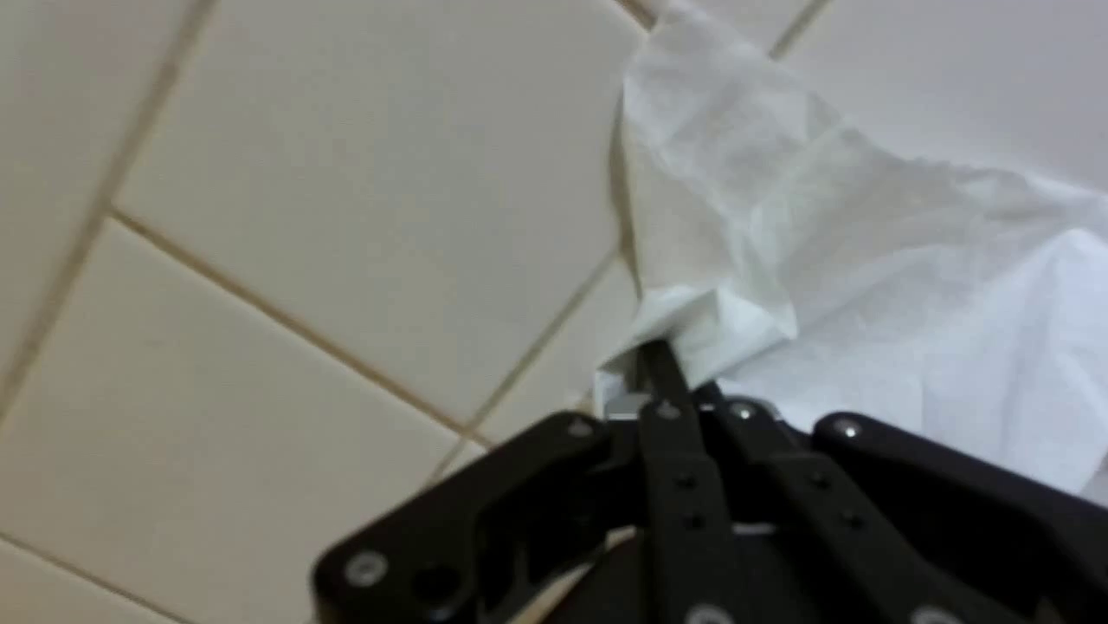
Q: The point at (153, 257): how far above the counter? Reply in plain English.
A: Measured up from the counter, the point at (153, 257) is at 0.0 centimeters.
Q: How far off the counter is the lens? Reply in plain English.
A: The lens's height over the counter is 15.2 centimeters.
